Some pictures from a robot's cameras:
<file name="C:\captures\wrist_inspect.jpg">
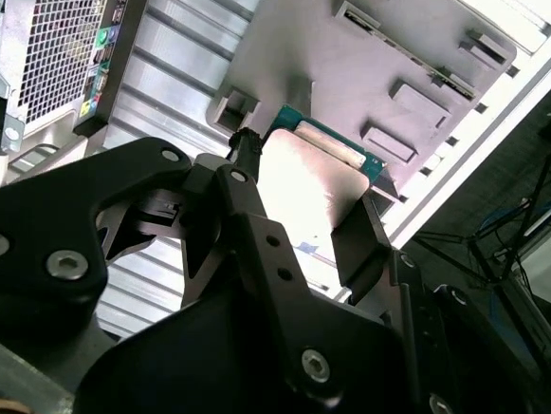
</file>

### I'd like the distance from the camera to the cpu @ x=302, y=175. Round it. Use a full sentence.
The camera sees the cpu @ x=302, y=175 at a depth of 0.14 meters.

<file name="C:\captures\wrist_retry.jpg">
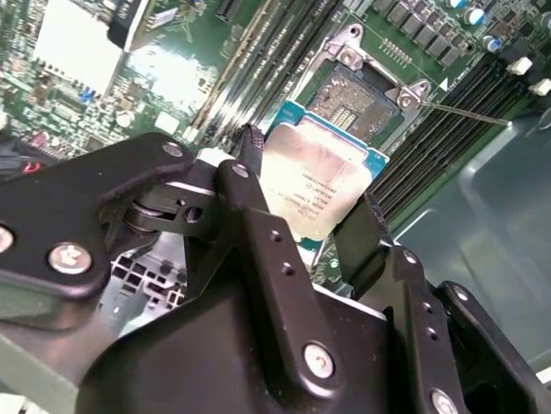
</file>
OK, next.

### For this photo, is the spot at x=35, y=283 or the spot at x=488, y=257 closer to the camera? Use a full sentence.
When the spot at x=35, y=283 and the spot at x=488, y=257 are compared by distance to the camera, the closer is the spot at x=35, y=283.

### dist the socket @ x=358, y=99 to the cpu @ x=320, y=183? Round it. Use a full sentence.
The actual distance between the socket @ x=358, y=99 and the cpu @ x=320, y=183 is close to 0.11 meters.

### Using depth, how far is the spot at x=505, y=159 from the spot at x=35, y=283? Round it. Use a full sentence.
The spot at x=35, y=283 lies at a distance from the spot at x=505, y=159 of about 0.26 meters.

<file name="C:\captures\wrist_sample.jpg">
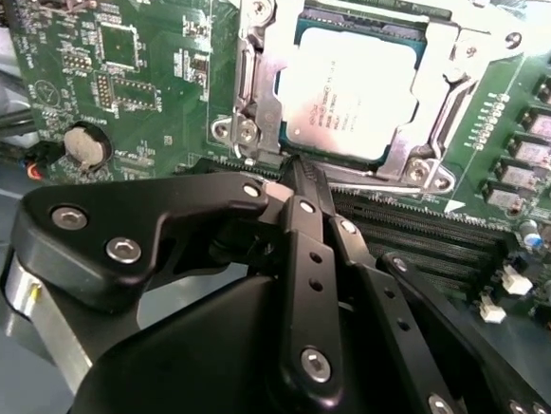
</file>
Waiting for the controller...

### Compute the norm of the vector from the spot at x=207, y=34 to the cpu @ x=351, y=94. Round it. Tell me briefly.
The spot at x=207, y=34 and the cpu @ x=351, y=94 are 0.06 meters apart.

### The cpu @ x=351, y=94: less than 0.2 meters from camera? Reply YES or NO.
YES

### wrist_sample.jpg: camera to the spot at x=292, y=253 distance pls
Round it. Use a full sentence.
The camera is separated from the spot at x=292, y=253 by 0.09 meters.

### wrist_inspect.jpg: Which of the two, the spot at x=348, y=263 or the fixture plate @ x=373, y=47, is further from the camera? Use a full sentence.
Between the fixture plate @ x=373, y=47 and the spot at x=348, y=263, the one that lies farther from the camera is the fixture plate @ x=373, y=47.

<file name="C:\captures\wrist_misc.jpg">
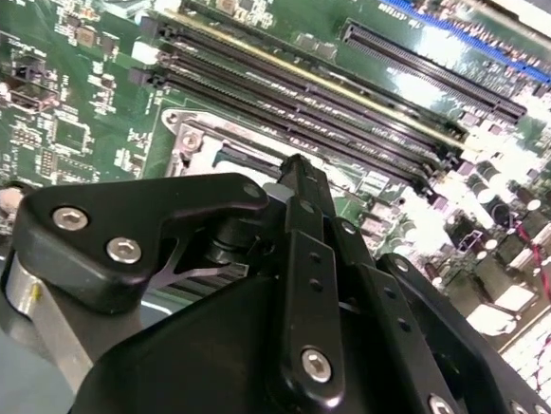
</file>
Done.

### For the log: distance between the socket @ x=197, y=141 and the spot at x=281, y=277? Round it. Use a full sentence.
The estimated distance from the spot at x=281, y=277 to the socket @ x=197, y=141 is 0.11 meters.

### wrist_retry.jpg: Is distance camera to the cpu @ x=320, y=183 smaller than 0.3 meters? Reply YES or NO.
YES

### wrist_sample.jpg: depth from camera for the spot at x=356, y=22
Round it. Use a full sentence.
The camera's distance to the spot at x=356, y=22 comes out to 0.12 meters.

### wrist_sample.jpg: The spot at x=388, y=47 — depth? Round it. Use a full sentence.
Seen from the camera, the spot at x=388, y=47 lies at a depth of 0.12 meters.

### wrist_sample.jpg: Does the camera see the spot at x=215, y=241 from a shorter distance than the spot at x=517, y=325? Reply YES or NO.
YES

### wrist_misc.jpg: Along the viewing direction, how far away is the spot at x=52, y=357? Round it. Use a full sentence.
Relative to the camera, the spot at x=52, y=357 sits at a depth of 0.08 meters.

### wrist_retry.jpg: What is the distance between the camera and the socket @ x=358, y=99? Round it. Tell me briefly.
The depth of the socket @ x=358, y=99 is 0.24 meters.

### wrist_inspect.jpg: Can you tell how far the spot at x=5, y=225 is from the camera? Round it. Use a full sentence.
In camera coordinates, the spot at x=5, y=225 has a depth of 0.07 meters.

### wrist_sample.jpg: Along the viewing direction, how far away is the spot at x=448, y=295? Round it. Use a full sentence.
Seen from the camera, the spot at x=448, y=295 lies at a depth of 0.19 meters.

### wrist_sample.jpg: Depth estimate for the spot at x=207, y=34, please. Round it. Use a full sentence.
The distance between the lens and the spot at x=207, y=34 is 0.14 meters.

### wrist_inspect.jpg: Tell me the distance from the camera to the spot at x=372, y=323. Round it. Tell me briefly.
The spot at x=372, y=323 sits 0.09 meters from the camera.

